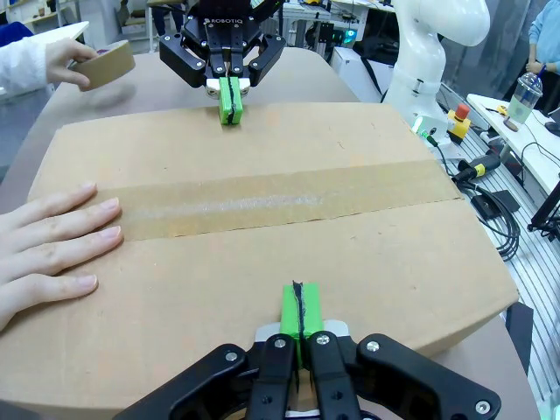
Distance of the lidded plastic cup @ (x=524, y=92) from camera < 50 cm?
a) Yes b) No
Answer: b) No
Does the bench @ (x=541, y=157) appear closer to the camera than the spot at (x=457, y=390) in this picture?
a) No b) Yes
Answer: a) No
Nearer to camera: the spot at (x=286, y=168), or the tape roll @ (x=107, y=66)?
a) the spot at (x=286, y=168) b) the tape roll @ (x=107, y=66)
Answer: a) the spot at (x=286, y=168)
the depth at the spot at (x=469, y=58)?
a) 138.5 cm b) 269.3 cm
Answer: b) 269.3 cm
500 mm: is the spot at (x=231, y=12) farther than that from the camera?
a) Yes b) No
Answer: b) No
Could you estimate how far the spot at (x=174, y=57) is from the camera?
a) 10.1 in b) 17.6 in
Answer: a) 10.1 in
